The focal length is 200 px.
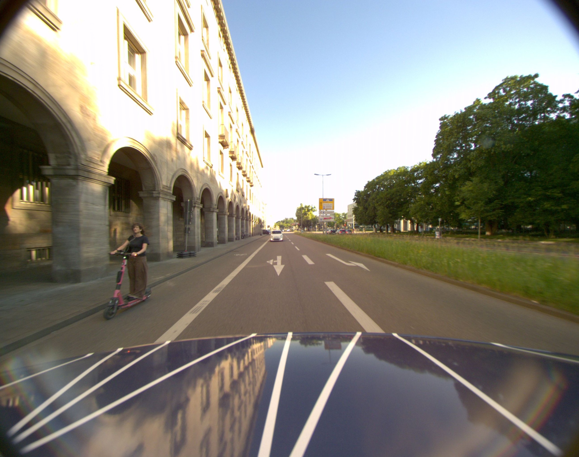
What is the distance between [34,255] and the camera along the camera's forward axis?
7.36 meters

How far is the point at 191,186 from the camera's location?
482 inches

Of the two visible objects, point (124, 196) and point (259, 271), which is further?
point (124, 196)

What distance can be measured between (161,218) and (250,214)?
28.6 metres

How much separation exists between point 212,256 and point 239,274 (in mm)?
5070

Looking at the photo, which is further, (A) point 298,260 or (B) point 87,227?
(A) point 298,260

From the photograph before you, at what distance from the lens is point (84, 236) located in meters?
5.57

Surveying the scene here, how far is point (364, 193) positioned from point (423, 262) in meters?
50.4

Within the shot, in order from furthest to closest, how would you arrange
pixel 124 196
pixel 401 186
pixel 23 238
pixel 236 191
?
1. pixel 401 186
2. pixel 236 191
3. pixel 124 196
4. pixel 23 238

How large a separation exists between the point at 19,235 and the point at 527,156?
146ft

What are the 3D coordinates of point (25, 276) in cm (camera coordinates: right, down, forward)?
(-850, 147, 652)

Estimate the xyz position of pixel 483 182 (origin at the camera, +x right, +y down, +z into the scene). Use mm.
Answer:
(22810, -5746, 24030)

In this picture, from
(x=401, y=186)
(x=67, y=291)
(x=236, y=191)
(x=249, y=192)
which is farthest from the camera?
(x=401, y=186)

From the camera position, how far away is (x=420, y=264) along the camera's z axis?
7109mm

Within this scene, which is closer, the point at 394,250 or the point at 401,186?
the point at 394,250

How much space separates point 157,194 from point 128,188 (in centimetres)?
453

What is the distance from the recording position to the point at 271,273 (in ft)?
25.2

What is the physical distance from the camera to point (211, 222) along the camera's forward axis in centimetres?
1636

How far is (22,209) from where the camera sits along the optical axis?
6947 mm

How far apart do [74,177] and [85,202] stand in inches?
27.6

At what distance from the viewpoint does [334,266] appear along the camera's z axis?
866 centimetres

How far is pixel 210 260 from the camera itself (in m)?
10.6

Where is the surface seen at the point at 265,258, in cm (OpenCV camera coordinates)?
(-146, 159, 1169)
